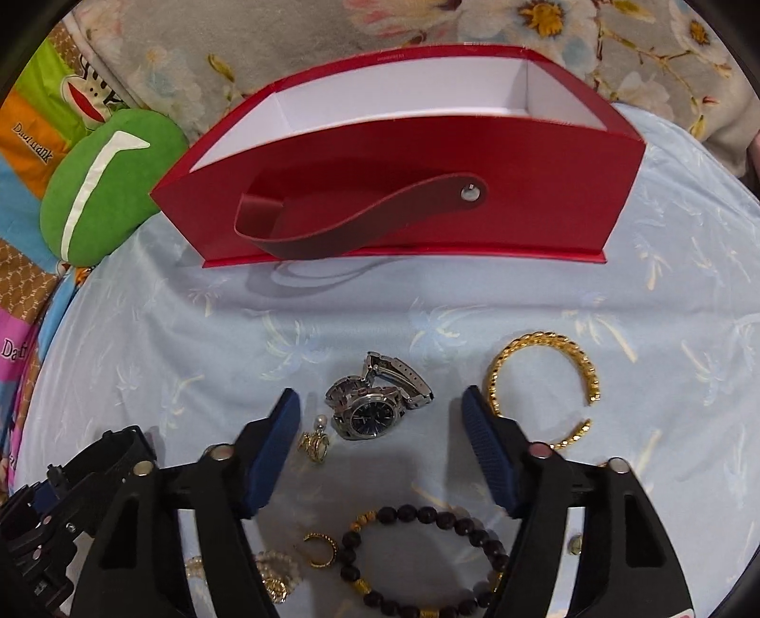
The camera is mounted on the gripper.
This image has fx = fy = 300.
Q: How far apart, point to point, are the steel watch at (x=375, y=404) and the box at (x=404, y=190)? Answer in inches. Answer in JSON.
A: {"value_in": 3.9}
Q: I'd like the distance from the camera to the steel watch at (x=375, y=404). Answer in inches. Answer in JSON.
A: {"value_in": 4.7}
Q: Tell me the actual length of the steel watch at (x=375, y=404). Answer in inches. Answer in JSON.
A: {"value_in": 1.7}
